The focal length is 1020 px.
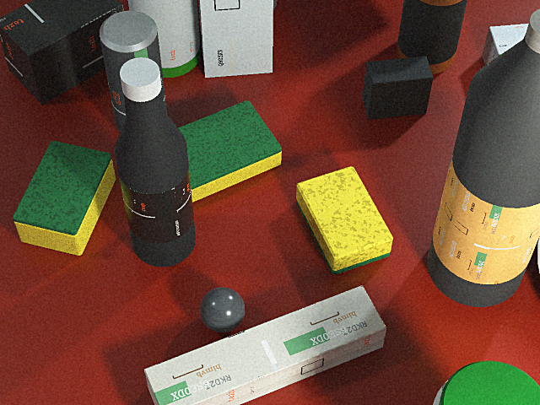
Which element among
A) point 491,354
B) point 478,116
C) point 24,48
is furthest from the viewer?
point 24,48

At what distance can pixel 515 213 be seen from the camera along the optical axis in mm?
800

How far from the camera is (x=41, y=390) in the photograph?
871mm

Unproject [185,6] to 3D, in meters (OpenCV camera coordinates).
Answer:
(-0.084, -0.194, 1.009)

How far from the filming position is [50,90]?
1.05 meters

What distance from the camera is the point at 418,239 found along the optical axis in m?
0.96

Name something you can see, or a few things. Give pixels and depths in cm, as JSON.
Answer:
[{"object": "box", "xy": [55, 43], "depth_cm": 100.8}, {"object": "sponge", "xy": [229, 148], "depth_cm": 98.9}]

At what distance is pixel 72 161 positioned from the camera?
962 mm

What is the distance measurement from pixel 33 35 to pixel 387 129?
36.7 centimetres

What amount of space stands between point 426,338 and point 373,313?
0.203 feet

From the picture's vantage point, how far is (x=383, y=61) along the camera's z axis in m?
1.02

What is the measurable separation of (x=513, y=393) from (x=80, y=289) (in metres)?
0.41

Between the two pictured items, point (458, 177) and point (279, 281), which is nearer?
point (458, 177)

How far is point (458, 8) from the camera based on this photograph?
1.01m

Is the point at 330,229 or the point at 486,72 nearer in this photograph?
the point at 486,72

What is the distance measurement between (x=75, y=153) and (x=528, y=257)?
1.400 ft

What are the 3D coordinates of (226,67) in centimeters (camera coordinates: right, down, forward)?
(-4.5, -14.2, 106.8)

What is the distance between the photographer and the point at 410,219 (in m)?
0.97
